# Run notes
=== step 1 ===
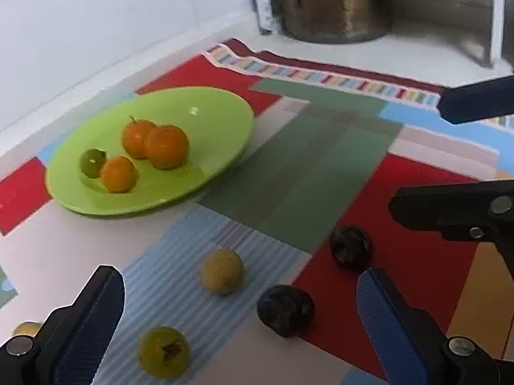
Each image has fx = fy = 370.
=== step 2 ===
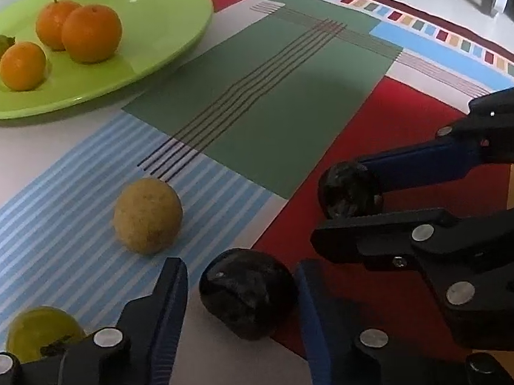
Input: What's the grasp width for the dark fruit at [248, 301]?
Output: 2.9 centimetres
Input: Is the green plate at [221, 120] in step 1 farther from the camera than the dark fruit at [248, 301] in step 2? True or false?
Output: true
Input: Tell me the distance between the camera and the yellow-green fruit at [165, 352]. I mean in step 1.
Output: 17.2 centimetres
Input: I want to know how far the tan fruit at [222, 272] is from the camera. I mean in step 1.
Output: 21.3 centimetres
